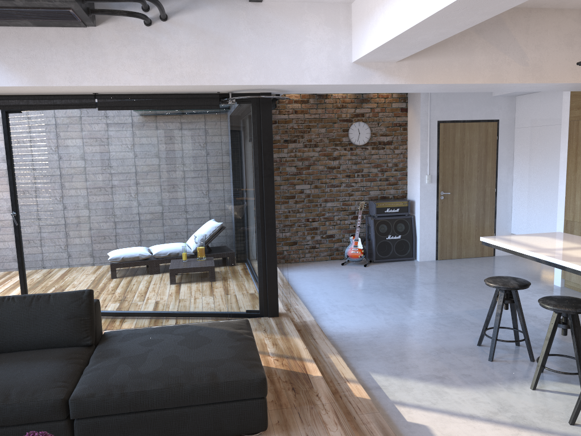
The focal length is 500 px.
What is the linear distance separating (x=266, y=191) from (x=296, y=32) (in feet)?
4.51

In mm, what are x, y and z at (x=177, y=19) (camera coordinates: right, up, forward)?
(-842, 1532, 3741)

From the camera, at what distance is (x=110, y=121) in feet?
15.3

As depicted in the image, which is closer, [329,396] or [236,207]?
[329,396]

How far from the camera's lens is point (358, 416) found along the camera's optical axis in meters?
3.11

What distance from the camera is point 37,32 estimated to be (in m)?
3.58

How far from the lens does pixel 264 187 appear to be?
14.9ft

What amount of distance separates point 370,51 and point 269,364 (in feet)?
7.78

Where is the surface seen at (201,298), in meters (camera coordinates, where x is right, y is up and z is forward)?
(-0.86, -0.69, 4.81)

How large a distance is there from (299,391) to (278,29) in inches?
105

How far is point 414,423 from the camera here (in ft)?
10.5

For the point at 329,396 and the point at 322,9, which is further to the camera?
the point at 322,9

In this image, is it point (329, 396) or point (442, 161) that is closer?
point (329, 396)

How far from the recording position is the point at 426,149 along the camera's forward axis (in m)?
7.54

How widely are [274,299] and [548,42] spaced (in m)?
3.27

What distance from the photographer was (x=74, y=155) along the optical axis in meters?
4.75

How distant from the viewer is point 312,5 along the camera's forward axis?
390cm

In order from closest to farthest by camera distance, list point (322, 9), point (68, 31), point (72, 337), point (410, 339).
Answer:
1. point (72, 337)
2. point (68, 31)
3. point (322, 9)
4. point (410, 339)

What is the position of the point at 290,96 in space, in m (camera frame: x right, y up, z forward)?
(0.00, 1.94, 7.52)

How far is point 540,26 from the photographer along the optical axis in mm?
4262

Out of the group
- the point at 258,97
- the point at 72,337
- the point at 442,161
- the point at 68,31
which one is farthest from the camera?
the point at 442,161

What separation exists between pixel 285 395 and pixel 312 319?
176 cm

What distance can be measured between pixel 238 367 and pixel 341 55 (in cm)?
255
